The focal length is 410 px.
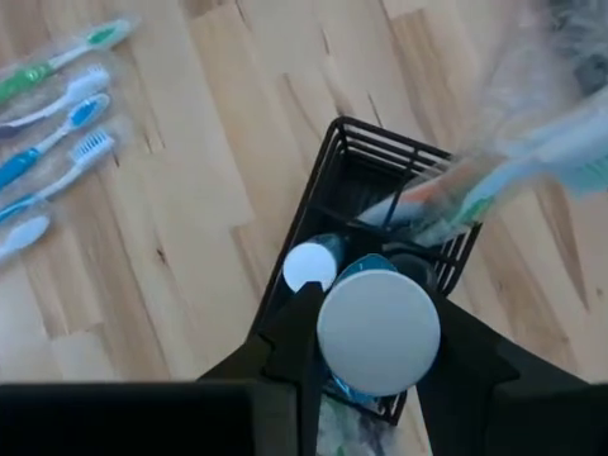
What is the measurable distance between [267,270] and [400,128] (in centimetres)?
13.1

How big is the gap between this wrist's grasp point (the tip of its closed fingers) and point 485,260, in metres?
0.184

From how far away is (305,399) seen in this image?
6.8 centimetres

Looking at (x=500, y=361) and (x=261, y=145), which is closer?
(x=500, y=361)

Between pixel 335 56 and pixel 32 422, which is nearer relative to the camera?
pixel 32 422

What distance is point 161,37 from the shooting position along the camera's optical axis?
0.299 meters

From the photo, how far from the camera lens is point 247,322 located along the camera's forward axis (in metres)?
0.285

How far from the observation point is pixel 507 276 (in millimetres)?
259

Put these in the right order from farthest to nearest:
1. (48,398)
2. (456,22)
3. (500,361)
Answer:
(456,22), (500,361), (48,398)

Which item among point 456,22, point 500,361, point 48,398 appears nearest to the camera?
point 48,398

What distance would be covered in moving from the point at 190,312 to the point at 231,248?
2.09 inches

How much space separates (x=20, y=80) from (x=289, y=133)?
0.657 ft

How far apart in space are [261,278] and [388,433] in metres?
0.134

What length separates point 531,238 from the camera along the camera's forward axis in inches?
10.11

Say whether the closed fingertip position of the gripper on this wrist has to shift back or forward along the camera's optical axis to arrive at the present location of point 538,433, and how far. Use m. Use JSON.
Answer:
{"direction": "back", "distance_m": 0.061}

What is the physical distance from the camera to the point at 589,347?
0.250m

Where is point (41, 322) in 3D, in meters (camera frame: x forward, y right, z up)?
(0.309, -0.191, -0.069)

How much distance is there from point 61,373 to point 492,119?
349 mm

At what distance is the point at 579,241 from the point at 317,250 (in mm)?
187

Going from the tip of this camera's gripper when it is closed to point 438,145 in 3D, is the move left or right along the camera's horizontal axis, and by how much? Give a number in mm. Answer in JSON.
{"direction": "right", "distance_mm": 72}

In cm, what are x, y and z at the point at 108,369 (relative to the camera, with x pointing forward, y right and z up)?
(30.0, -13.9, -10.1)

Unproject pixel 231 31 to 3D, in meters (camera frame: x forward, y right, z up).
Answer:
(0.290, -0.051, 0.138)

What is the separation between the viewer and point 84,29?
0.308 m

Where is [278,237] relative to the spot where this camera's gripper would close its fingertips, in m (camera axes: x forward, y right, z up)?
(0.175, -0.034, 0.012)

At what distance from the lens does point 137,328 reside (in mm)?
298

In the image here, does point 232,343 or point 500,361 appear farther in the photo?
point 232,343

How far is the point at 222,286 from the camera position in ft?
0.946
